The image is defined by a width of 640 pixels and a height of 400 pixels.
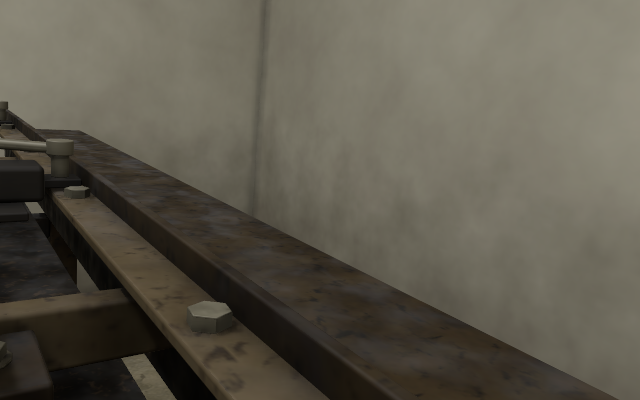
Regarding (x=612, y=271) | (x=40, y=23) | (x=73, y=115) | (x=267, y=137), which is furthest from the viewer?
(x=267, y=137)

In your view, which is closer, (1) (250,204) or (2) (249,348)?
(2) (249,348)

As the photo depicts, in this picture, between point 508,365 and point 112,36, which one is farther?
point 112,36

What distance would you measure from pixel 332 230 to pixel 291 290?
65.93 inches

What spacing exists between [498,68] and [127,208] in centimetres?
124.2

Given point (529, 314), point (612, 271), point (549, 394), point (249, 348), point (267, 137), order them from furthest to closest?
1. point (267, 137)
2. point (529, 314)
3. point (612, 271)
4. point (549, 394)
5. point (249, 348)

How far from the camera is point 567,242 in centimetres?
123.1

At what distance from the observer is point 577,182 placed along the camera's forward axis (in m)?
1.206

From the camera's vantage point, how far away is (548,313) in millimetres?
1277

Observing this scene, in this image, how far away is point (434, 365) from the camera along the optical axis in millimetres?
230

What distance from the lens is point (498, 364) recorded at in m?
0.236

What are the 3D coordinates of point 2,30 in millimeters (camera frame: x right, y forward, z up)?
(-1050, 1796, 561)

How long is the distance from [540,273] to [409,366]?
117.4 cm

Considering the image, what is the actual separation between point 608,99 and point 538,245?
36.3 centimetres

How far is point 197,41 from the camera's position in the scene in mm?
2173

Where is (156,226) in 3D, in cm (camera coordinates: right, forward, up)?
(-8.0, 26.6, -1.3)

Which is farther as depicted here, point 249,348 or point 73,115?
point 73,115

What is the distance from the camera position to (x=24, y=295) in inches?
21.43

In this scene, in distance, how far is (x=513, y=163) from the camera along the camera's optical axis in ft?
4.394

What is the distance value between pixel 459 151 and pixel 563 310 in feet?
1.589

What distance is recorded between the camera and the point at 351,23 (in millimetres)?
1839

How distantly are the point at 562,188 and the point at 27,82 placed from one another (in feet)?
5.655

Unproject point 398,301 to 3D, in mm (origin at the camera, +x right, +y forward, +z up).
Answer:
(43, 299, -56)
